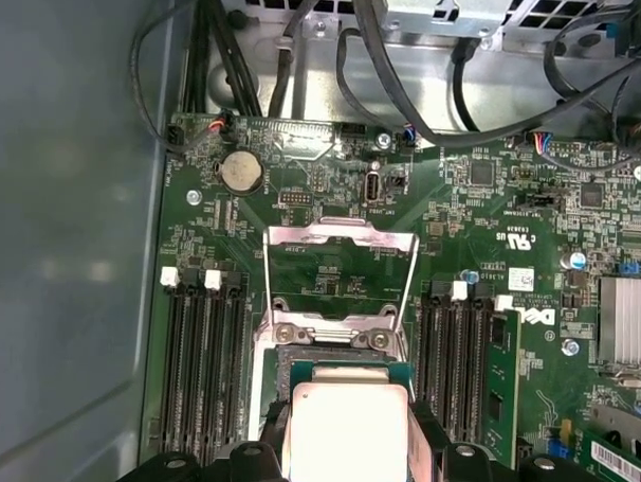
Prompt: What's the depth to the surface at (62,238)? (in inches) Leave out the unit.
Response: 5.4

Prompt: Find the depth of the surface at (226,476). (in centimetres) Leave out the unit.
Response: 10.1

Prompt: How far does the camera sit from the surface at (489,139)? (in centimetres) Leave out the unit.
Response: 20.8

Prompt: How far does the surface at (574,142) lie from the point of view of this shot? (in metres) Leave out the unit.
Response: 0.217

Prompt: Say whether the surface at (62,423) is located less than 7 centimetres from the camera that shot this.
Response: No

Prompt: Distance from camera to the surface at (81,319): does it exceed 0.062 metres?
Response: Yes

